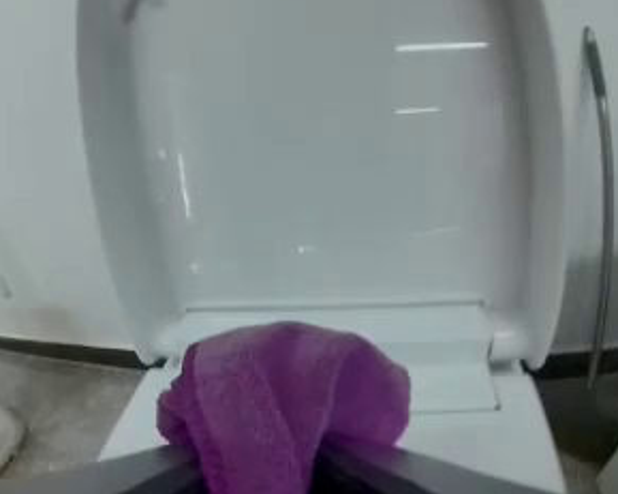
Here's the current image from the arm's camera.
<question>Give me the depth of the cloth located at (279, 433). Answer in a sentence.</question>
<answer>The camera sees the cloth located at (279, 433) at a depth of 3.3in.</answer>
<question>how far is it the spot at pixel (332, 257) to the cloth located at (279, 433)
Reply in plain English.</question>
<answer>Straight-line distance, the spot at pixel (332, 257) to the cloth located at (279, 433): 9.1in.</answer>
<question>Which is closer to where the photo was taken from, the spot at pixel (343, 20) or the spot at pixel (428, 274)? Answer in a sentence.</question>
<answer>Of the spot at pixel (343, 20) and the spot at pixel (428, 274), the camera is closer to the spot at pixel (343, 20).</answer>
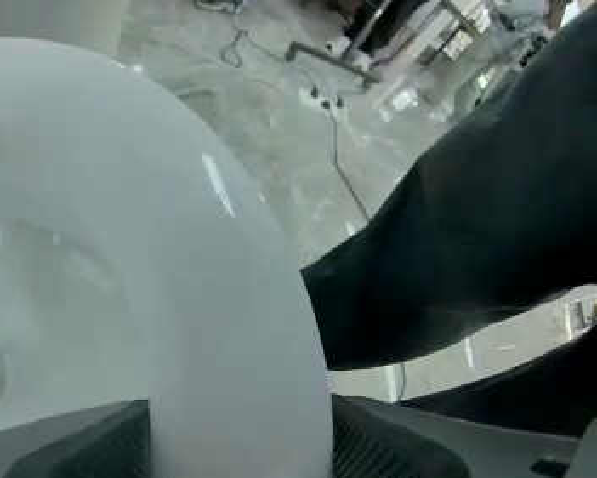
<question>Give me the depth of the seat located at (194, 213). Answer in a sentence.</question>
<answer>The camera sees the seat located at (194, 213) at a depth of 2.8in.</answer>
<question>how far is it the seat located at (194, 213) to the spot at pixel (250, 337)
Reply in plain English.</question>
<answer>Straight-line distance, the seat located at (194, 213) to the spot at pixel (250, 337): 1.6in.</answer>
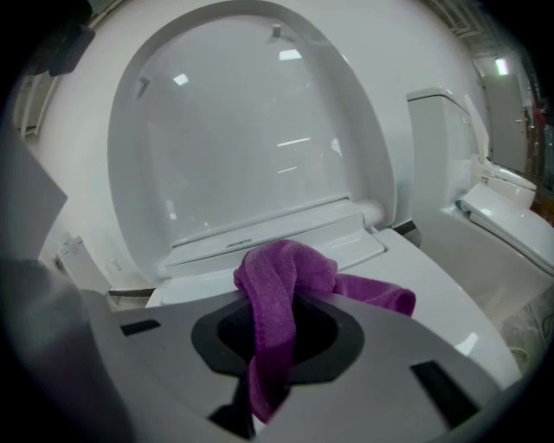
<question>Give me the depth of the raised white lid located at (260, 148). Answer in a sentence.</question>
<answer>The camera sees the raised white lid located at (260, 148) at a depth of 7.0in.</answer>
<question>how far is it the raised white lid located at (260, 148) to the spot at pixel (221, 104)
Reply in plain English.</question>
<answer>Straight-line distance, the raised white lid located at (260, 148) to the spot at pixel (221, 104): 3.8in.</answer>
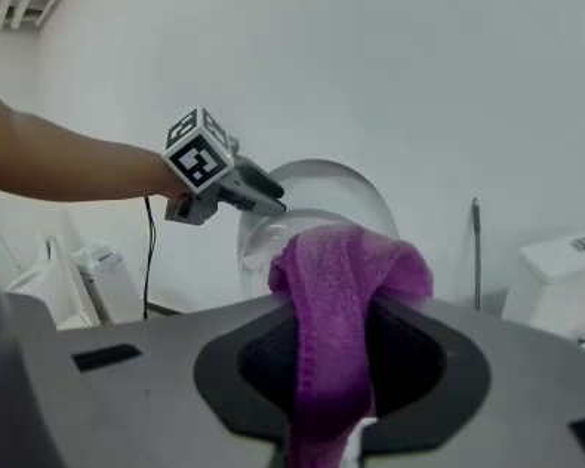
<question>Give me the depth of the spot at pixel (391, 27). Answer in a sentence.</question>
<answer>The camera sees the spot at pixel (391, 27) at a depth of 17.7in.</answer>
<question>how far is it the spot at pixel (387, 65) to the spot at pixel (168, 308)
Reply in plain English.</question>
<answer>Straight-line distance, the spot at pixel (387, 65) to the spot at pixel (168, 308): 73.7in.</answer>
